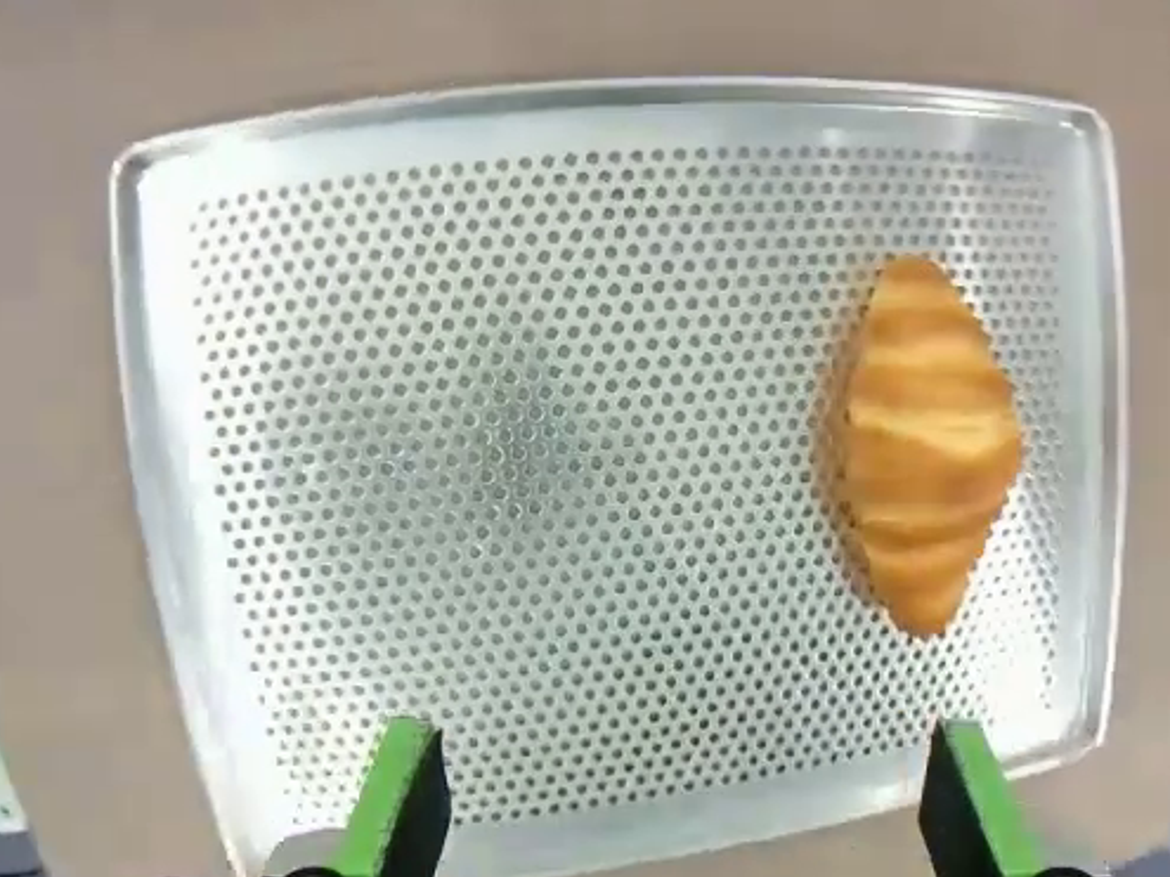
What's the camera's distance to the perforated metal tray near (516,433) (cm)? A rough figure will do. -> I'd estimate 31 centimeters.
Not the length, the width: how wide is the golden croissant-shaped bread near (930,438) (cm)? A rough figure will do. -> Somewhere near 7 centimeters.
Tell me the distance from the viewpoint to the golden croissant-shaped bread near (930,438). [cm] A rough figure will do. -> Its depth is about 29 centimeters.
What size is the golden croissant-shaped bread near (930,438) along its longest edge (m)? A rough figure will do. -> Roughly 0.14 meters.
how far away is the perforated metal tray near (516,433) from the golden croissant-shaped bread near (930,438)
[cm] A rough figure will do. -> approx 15 centimeters
